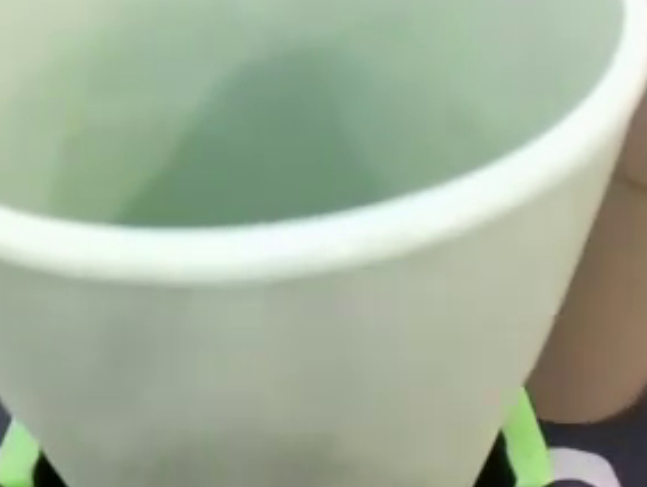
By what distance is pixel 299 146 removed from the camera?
0.13 meters

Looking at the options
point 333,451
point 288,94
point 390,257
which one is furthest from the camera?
point 288,94

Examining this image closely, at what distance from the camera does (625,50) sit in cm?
6.6

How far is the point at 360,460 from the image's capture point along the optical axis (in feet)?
0.25

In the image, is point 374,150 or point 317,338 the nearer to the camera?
point 317,338

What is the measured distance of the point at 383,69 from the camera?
0.12 meters

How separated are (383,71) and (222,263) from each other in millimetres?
71

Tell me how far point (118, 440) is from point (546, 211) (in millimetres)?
44

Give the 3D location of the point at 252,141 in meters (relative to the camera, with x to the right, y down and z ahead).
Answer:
(-0.011, -0.016, 0.128)

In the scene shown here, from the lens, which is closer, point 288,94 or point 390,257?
point 390,257

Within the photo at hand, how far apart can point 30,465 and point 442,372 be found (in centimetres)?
6.8

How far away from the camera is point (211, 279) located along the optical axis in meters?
0.05

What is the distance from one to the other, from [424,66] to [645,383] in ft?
0.56

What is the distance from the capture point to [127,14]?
10.8 cm

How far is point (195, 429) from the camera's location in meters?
0.07

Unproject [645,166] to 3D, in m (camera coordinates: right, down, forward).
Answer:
(0.067, -0.015, 0.159)

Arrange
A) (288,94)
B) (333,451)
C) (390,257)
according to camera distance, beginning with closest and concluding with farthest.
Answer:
(390,257), (333,451), (288,94)

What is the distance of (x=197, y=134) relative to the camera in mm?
125

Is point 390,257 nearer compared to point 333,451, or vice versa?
point 390,257

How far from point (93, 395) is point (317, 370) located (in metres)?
0.02

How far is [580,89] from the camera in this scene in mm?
84

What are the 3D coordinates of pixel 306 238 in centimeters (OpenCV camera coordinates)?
(-0.1, 0.0, 5.3)

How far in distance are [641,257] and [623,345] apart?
39 mm
